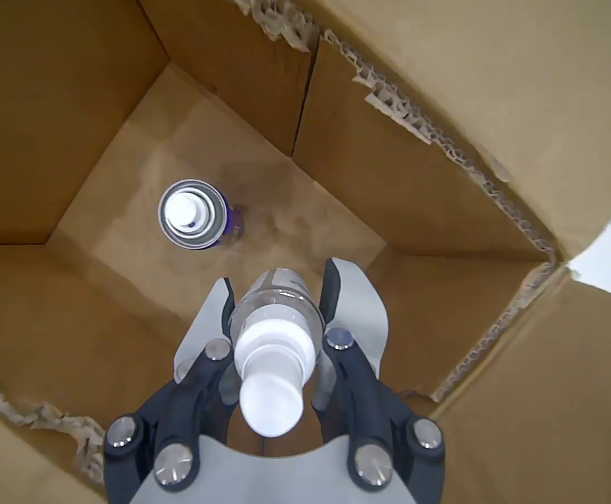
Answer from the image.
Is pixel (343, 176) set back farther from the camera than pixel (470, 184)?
yes
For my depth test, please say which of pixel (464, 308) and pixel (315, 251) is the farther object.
pixel (315, 251)
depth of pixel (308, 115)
0.167 m
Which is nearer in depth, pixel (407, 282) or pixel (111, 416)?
pixel (111, 416)
